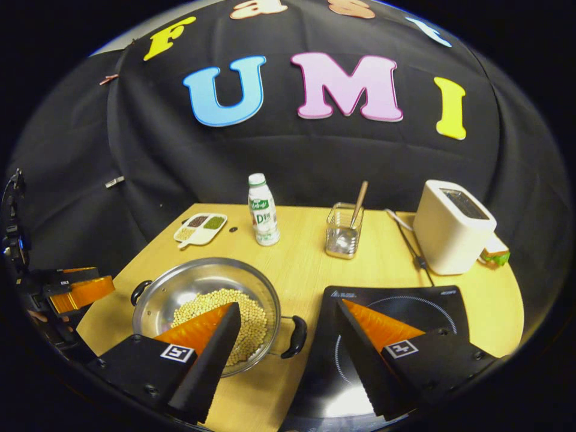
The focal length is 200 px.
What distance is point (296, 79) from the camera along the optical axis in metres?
0.52

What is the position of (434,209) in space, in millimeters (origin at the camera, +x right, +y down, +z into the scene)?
(344, -22, 360)

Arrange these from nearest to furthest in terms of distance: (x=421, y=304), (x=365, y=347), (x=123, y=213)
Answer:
(x=365, y=347) → (x=421, y=304) → (x=123, y=213)

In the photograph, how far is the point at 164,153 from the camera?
2.250 feet

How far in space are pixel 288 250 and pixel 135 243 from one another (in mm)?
881

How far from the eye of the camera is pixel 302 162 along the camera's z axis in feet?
2.33

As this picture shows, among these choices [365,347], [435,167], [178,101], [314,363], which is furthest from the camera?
[435,167]

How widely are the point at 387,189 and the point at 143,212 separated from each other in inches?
46.16

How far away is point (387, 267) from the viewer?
394mm

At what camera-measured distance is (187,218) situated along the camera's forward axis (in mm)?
696

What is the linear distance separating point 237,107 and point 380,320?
30.33 inches

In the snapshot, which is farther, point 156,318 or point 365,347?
point 156,318

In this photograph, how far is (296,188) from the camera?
2.515 ft

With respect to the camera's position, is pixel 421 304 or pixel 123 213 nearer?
pixel 421 304

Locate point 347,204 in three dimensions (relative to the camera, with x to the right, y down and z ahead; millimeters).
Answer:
(156, -34, 495)

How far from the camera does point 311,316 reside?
0.31 meters

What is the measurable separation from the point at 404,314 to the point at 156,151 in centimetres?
103.9

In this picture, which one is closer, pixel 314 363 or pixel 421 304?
pixel 314 363

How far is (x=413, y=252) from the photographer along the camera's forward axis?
40.8 centimetres

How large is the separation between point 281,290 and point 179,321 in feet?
0.75

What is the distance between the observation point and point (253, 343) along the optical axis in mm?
238

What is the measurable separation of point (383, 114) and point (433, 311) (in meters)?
0.70

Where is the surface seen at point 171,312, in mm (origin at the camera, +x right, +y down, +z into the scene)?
(-232, 215, 287)
